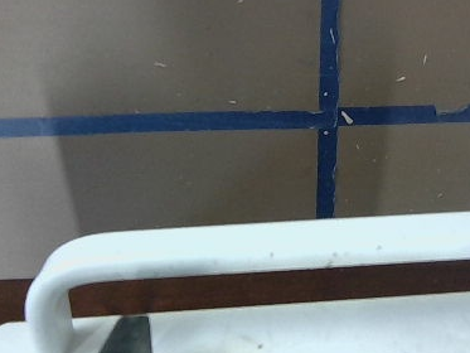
How big is the gap between the gripper tips and the tape crossing at pixel (328, 116)? Answer in cm. 15.5
The white handle at pixel (338, 241) closer than 4 cm to the fingertips? yep
